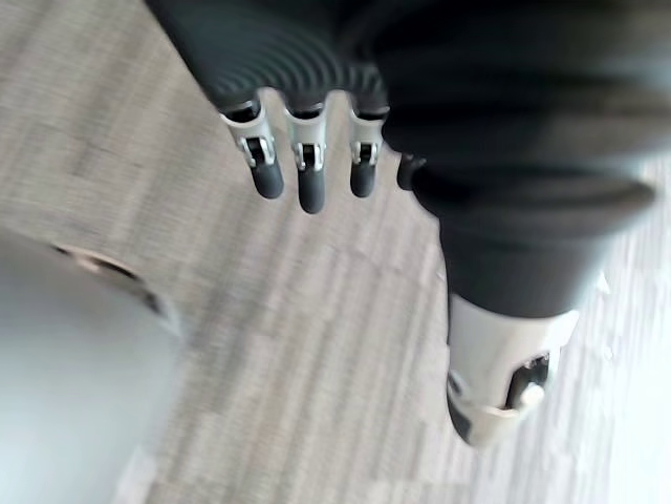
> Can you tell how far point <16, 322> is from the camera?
about 5.7 in
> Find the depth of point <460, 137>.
about 2.2 in
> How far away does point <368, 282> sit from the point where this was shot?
about 29.8 in
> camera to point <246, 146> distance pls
about 5.7 in
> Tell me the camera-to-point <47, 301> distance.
about 6.5 in
